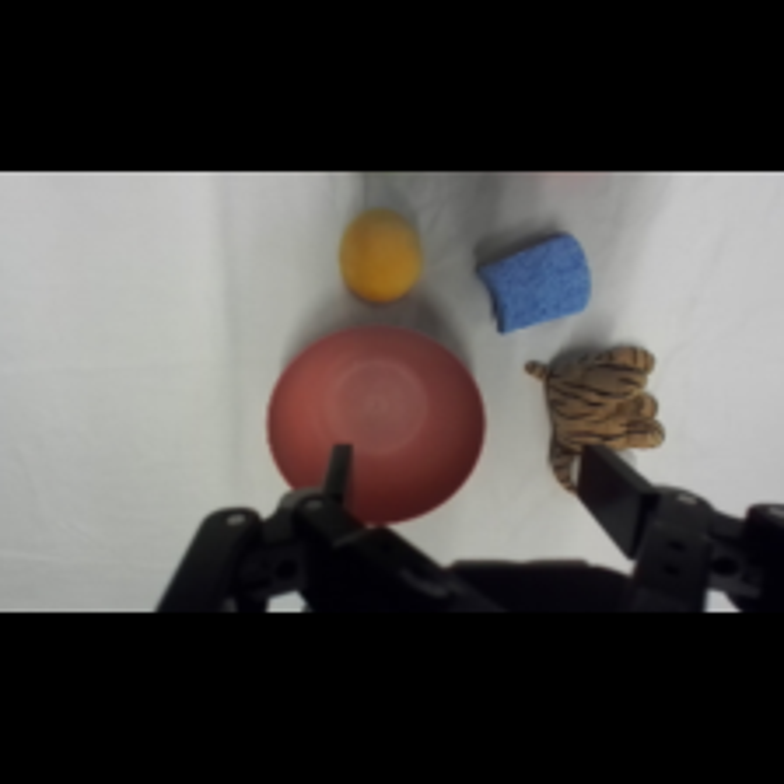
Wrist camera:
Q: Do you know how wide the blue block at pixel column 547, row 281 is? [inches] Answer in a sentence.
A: The physical width of the blue block at pixel column 547, row 281 comes out to 2.8 inches.
